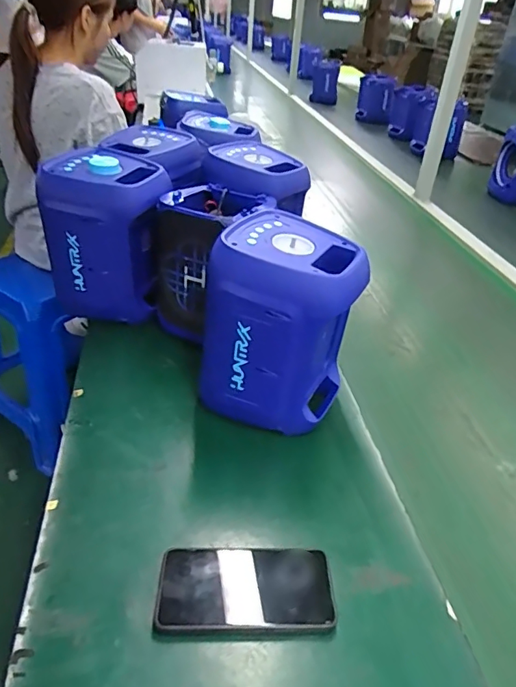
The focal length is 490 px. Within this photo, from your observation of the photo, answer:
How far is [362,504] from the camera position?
22.87 inches

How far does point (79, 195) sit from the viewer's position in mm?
731

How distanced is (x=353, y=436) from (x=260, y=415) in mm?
132

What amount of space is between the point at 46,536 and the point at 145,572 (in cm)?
11.3

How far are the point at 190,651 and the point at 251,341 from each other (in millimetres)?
306

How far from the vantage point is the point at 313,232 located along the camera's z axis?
2.062 feet

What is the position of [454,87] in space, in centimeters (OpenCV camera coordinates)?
(57.2, -74.6, 137.6)

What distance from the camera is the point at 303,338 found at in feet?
1.86

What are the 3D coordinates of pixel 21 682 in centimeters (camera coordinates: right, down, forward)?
(-19.1, 27.3, 41.7)

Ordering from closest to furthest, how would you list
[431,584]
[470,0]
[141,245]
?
[431,584]
[141,245]
[470,0]

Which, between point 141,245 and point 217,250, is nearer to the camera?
point 217,250

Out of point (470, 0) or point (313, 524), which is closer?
point (313, 524)

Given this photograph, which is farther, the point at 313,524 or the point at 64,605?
the point at 313,524

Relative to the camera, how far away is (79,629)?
44.9 cm

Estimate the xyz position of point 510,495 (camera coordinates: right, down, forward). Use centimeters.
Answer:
(31.4, 18.8, 60.7)

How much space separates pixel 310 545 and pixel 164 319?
461mm

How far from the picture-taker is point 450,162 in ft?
7.08

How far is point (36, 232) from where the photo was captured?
1361 mm

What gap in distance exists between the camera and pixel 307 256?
57.4cm

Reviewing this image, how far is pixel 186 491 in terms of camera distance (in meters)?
0.58

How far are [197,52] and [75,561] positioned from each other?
2.60 meters

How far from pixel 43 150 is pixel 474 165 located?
5.832 ft

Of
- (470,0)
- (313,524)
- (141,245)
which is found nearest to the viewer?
(313,524)
